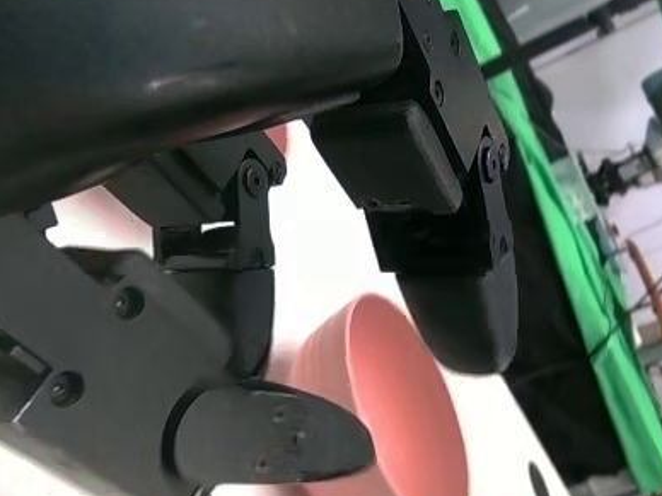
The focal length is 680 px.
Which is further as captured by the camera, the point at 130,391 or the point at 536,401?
the point at 536,401

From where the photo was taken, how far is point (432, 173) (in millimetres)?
125

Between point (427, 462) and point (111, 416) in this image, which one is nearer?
point (111, 416)

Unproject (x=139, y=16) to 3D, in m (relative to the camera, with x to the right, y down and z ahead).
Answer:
(-0.018, -0.022, 0.065)

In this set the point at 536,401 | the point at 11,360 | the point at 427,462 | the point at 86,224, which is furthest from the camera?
the point at 536,401

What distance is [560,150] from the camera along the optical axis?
3.921 ft

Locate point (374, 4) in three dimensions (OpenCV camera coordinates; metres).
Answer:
(0.006, -0.033, 0.091)

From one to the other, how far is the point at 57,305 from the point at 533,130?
106.5 cm

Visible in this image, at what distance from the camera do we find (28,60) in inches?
2.35

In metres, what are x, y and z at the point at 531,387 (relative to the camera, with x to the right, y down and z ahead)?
(0.331, 0.232, 1.087)

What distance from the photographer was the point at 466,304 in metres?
0.139

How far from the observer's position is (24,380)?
0.085 m

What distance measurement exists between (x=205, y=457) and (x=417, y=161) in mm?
62

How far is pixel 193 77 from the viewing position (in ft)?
0.228

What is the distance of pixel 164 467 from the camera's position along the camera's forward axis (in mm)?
100

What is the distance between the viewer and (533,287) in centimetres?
101.1

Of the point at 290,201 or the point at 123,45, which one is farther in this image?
the point at 290,201

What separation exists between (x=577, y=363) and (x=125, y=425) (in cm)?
106.6

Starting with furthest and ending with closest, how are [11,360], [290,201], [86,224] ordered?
1. [290,201]
2. [86,224]
3. [11,360]

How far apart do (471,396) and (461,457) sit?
261 millimetres

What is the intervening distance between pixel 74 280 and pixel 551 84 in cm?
208.2

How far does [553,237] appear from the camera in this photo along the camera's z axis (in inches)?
38.52

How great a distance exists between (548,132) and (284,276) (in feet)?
3.214
